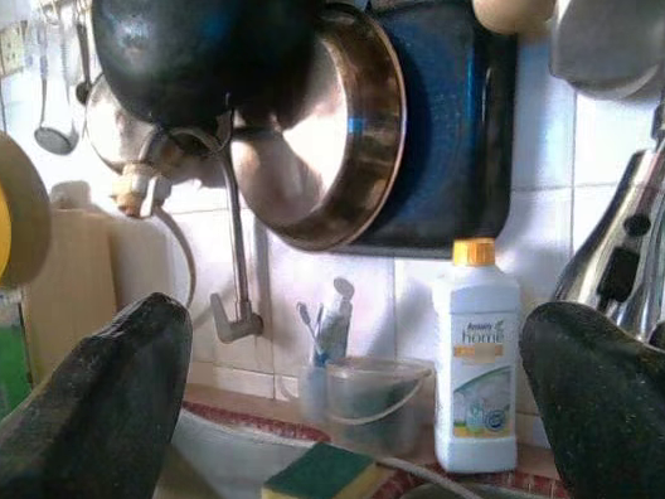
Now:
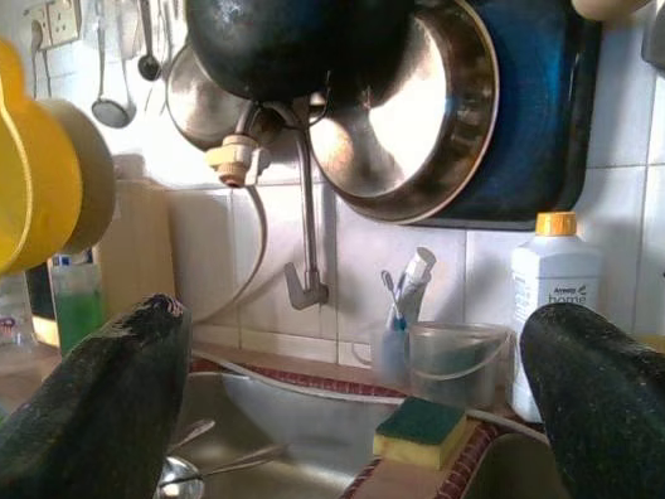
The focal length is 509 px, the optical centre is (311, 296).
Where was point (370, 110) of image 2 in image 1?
[282, 133]
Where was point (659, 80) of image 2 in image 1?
[579, 95]
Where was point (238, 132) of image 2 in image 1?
[139, 160]
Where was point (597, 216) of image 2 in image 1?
[525, 241]
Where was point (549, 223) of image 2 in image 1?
[465, 252]
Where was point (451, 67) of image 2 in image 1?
[352, 86]
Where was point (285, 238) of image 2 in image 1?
[220, 267]
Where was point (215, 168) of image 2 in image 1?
[114, 198]
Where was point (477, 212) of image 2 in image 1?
[396, 239]
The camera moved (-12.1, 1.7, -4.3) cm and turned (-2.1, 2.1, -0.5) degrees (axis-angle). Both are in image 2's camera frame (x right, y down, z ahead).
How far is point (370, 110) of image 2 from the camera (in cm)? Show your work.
Match in image 1: (282, 133)
Lens distortion: small
Corrected for the turn = (282, 133) rotated by (2.1, -2.1, 0.5) degrees = (264, 111)
Parallax in x = 264 − 370 = -106 px
Pixels from centre = 264 − 311 = -47 px
Depth = (focal length × move right − pixels from centre × move ahead) / parallax = (509 × (-12.1) − (-47) × (-4.3)) / (-106) = (-6158.9 − 202.1) / (-106) = -6361 / (-106) = 60.0 cm
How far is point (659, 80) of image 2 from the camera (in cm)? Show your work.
Match in image 1: (579, 95)
Lens distortion: small
Corrected for the turn = (579, 95) rotated by (2.1, -2.1, 0.5) degrees = (561, 79)
Parallax in x = 561 − 659 = -98 px
Pixels from centre = 561 − 311 = 250 px
Depth = (focal length × move right − pixels from centre × move ahead) / parallax = (509 × (-12.1) − 250 × (-4.3)) / (-98) = (-6158.9 − (-1075)) / (-98) = -5083.9 / (-98) = 51.9 cm
